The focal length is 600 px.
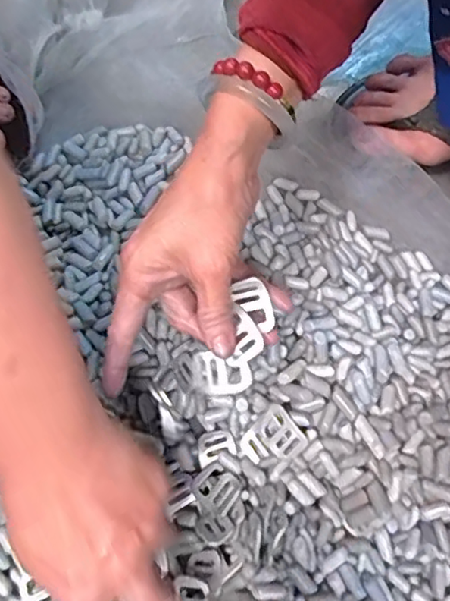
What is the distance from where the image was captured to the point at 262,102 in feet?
1.033

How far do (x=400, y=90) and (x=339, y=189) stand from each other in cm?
9.5

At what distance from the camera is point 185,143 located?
19.17 inches

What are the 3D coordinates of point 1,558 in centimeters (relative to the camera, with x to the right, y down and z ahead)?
(-14.3, 16.0, 43.3)

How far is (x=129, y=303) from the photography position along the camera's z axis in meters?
0.334

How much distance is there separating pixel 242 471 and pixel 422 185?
0.795ft

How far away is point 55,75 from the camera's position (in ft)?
1.651

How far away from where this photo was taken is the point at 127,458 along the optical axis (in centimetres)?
33.0

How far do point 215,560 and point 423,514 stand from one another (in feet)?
0.446

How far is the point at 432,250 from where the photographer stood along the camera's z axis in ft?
1.473

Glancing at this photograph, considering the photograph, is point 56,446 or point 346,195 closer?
point 56,446

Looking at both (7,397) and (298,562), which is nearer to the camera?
(7,397)

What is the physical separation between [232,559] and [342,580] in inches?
2.74

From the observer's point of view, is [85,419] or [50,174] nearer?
[85,419]

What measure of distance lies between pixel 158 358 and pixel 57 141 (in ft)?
0.644

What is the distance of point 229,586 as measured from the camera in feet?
1.337

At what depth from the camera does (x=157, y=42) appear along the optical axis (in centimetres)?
51.3

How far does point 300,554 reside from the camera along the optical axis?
40.9 cm

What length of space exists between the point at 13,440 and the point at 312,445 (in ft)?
0.646

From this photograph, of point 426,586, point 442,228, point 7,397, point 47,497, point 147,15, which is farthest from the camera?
point 147,15

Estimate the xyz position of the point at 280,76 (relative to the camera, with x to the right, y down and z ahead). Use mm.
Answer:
(31, -126, 318)

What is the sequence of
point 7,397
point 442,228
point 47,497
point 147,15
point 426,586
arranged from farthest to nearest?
point 147,15 → point 442,228 → point 426,586 → point 47,497 → point 7,397

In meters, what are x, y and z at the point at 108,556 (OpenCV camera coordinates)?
(-0.056, 0.120, 0.324)
